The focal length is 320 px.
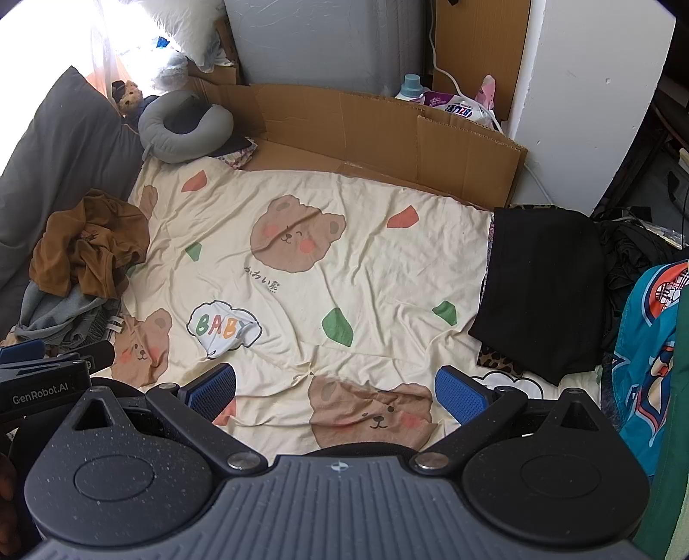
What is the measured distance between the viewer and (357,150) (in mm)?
859

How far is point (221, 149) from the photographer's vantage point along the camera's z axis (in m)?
0.88

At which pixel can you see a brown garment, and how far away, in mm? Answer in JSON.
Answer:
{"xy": [91, 246], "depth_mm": 658}

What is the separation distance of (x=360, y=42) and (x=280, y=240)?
53.5 centimetres

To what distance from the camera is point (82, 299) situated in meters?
0.61

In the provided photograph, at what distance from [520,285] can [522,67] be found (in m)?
0.59

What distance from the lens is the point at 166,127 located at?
0.79 meters

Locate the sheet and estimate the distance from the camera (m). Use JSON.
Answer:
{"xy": [366, 267], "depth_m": 0.711}

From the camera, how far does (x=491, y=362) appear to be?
578 millimetres

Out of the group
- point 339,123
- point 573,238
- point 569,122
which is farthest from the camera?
point 339,123

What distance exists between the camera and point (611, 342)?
521mm

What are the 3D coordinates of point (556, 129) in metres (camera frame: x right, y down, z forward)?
(0.440, -0.354, 0.507)

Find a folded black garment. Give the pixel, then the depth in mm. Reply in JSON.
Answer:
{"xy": [543, 284], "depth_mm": 559}

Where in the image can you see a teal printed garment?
(646, 345)

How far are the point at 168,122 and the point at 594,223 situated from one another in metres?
1.21

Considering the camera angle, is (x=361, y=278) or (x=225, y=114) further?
(x=225, y=114)

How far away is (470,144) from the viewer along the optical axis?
0.63 m

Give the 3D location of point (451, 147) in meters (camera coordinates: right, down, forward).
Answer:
(0.243, -0.348, 0.668)

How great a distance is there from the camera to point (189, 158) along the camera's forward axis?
2.717 ft

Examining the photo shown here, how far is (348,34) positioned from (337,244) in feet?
1.75

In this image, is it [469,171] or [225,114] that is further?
[225,114]
